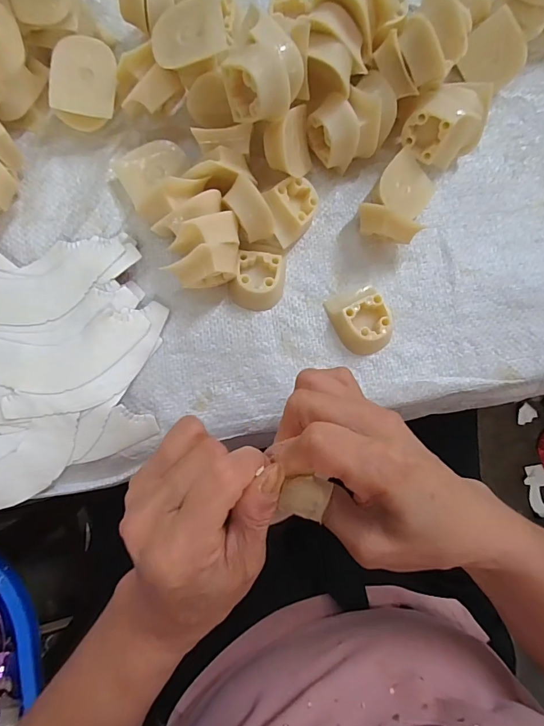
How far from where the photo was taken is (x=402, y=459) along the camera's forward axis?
0.567 ft

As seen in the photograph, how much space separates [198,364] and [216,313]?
3.8 centimetres

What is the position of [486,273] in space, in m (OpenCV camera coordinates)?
(0.156, -0.065, 0.298)

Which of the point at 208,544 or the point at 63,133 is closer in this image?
the point at 208,544

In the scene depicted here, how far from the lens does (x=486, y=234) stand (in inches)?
12.00

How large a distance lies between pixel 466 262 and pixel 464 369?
0.260 ft

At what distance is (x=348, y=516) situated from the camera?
0.629 ft

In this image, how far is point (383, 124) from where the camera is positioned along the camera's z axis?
28.0cm

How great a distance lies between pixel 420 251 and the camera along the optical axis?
299 mm

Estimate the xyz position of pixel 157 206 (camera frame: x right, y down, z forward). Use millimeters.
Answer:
(-70, -96, 248)

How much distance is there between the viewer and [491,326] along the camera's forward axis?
0.969ft

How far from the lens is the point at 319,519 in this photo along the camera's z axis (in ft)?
0.654

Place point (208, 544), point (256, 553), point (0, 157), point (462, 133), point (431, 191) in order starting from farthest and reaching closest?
point (431, 191), point (462, 133), point (0, 157), point (256, 553), point (208, 544)

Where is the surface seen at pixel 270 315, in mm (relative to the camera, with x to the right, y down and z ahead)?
(-1, -33, 284)

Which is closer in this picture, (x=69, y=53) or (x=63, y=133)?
(x=69, y=53)

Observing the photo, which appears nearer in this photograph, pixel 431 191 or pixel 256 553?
pixel 256 553

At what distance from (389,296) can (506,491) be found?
952 millimetres

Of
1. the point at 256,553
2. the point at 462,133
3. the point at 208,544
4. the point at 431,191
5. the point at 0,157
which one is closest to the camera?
the point at 208,544

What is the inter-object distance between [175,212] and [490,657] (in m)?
0.366

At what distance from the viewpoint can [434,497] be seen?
0.590ft

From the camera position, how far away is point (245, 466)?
17.3 cm

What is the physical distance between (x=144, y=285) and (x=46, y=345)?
7.4 cm

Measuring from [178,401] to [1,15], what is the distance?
0.816 feet
